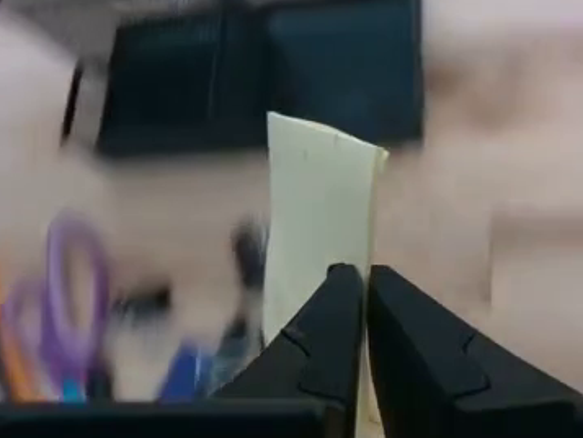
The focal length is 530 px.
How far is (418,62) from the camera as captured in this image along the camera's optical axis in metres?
0.30

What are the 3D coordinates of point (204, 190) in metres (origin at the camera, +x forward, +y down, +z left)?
(0.324, -0.017, 0.051)

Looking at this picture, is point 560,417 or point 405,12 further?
point 405,12

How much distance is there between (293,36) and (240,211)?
112mm

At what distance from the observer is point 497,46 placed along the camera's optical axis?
290 mm

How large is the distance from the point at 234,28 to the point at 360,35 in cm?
7.4

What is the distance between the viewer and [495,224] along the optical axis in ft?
0.88

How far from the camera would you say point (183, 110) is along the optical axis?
324 mm

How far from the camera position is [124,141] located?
331 millimetres

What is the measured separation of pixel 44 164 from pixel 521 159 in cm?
30.2

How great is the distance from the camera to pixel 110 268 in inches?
13.01

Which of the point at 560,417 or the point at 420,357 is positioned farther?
the point at 420,357

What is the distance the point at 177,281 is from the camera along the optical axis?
0.31m

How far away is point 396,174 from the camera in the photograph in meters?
0.29

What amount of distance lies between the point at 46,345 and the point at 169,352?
0.266 feet

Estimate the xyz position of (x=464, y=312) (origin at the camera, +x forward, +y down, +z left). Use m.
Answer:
(0.262, 0.047, -0.086)

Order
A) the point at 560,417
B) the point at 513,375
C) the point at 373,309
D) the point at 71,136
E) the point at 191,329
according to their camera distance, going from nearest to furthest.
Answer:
the point at 560,417
the point at 513,375
the point at 373,309
the point at 191,329
the point at 71,136

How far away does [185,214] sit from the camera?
32.4 centimetres

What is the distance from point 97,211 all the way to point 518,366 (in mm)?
318

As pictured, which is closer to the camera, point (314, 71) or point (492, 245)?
point (492, 245)

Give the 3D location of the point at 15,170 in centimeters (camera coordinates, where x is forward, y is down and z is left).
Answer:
(37.4, -3.3, 18.8)

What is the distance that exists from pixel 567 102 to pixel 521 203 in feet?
0.20

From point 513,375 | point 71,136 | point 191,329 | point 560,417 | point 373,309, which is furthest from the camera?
point 71,136
